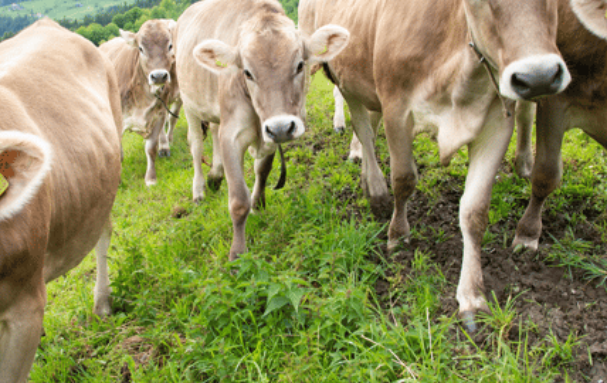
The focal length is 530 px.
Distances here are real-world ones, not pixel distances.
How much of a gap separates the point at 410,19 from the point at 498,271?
1880mm

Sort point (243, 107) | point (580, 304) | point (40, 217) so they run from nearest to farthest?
1. point (40, 217)
2. point (580, 304)
3. point (243, 107)

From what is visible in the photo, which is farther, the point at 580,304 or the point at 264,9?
the point at 264,9

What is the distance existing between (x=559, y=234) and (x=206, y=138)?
6835 millimetres

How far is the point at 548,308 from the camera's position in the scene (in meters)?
3.26

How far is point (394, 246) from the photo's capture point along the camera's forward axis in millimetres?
4254

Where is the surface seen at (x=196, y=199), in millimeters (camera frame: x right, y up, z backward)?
(-1405, -100, -6788)

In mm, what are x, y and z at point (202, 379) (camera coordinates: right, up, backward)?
(-675, -1240, -3462)

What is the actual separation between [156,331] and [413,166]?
2344 mm

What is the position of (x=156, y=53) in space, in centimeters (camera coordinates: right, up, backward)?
(-265, 249, -926)

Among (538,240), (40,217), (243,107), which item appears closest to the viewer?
(40,217)

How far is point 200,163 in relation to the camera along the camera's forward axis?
698 cm

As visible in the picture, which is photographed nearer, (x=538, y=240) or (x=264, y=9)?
(x=538, y=240)

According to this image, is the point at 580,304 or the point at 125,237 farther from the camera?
the point at 125,237

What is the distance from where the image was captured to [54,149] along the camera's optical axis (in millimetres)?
3175

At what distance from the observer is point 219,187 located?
6.54 metres

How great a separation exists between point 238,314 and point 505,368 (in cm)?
167

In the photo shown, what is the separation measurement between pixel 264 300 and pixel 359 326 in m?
0.72

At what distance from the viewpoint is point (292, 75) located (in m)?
4.64

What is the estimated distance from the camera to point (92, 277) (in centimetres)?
544

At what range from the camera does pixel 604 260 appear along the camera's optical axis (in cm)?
354

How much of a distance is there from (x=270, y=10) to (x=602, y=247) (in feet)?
12.0

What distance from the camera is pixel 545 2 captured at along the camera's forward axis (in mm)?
2887
